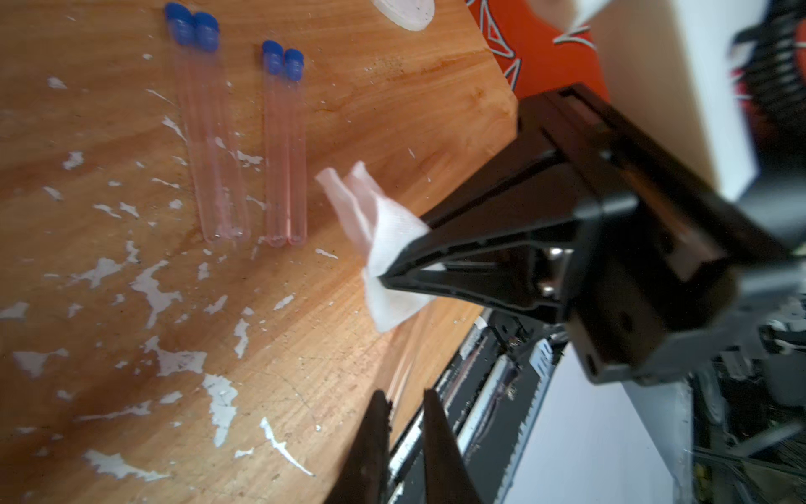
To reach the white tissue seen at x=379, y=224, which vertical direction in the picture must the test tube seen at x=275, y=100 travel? down
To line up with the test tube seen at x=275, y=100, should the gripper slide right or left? left
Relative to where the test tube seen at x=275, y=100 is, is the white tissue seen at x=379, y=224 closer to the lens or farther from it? closer
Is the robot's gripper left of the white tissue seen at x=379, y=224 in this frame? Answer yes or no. no
